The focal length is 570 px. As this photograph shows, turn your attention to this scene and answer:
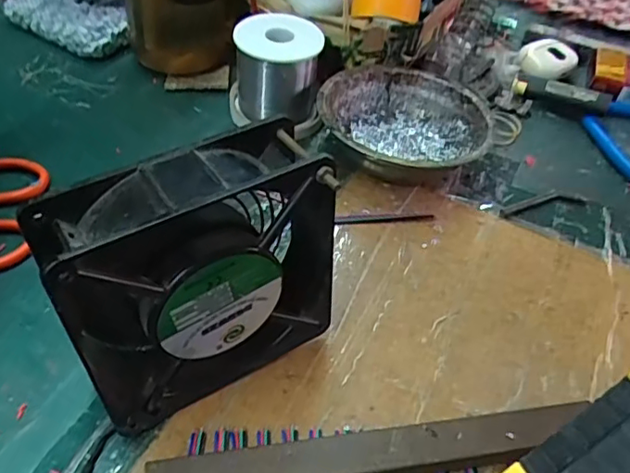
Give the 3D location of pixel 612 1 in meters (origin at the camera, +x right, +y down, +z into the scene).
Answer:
(0.349, -0.275, 0.672)

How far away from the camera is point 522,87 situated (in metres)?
0.51

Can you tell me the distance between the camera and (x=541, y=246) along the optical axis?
0.39m

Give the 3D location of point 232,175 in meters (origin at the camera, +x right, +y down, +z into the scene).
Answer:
(-0.033, -0.024, 0.229)

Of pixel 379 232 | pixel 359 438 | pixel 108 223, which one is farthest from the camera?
pixel 379 232

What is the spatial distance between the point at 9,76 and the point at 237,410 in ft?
1.15

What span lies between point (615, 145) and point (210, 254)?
0.39 meters

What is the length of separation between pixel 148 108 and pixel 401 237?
0.23m

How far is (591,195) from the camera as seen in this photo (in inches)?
16.99

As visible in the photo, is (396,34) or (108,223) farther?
(396,34)

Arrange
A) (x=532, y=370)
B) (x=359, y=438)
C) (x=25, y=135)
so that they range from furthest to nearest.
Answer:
(x=25, y=135) > (x=532, y=370) > (x=359, y=438)

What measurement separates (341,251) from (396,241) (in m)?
0.04

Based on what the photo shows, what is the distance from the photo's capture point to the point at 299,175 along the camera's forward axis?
228 mm

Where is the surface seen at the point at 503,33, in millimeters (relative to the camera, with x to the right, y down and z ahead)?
(196, -210, 595)

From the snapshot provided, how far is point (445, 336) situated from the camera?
0.33 metres

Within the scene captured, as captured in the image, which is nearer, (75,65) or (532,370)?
(532,370)

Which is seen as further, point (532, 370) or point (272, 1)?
point (272, 1)

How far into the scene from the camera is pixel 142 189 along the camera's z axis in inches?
8.62

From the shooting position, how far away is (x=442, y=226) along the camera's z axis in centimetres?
38.9

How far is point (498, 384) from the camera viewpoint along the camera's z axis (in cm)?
31.0

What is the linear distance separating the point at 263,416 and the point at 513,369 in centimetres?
14.1

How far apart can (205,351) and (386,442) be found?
0.309 ft

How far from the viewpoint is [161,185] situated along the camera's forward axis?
218 millimetres
